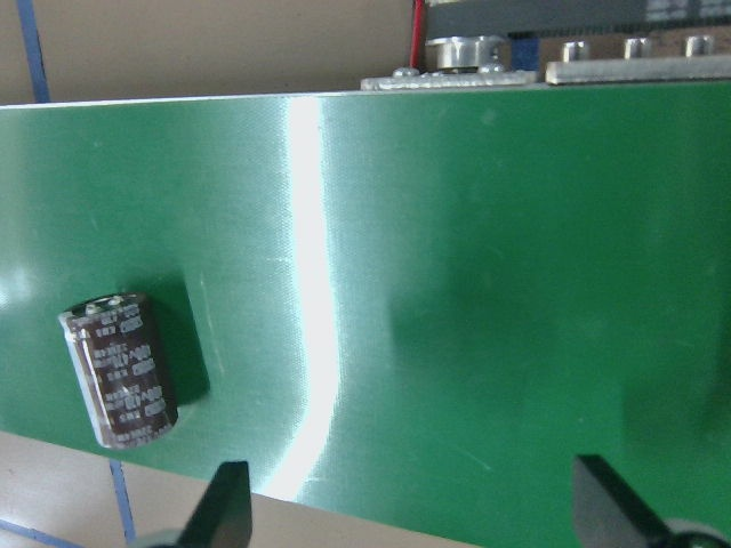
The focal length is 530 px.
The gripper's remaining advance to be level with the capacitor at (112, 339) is 33 millimeters.
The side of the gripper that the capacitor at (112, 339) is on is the left.
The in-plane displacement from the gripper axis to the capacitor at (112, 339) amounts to 104 millimeters to the left and 33 millimeters up.
